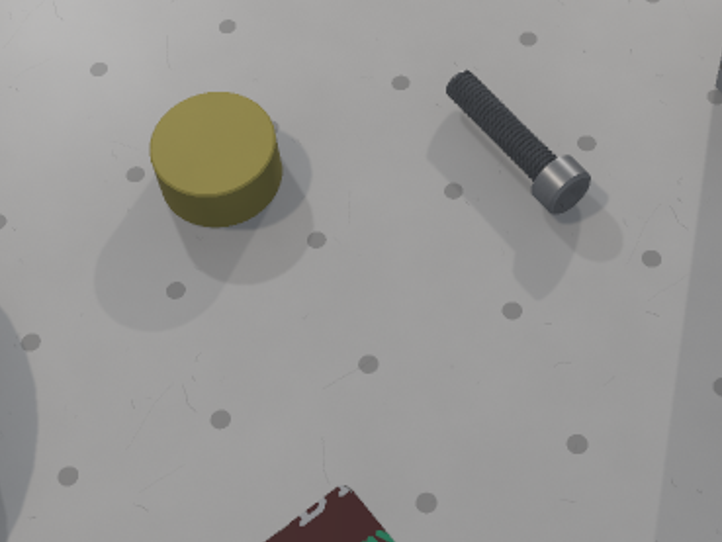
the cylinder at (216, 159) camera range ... 50 cm
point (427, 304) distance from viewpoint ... 49 cm
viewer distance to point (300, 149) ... 53 cm
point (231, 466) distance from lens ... 47 cm
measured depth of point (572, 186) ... 49 cm
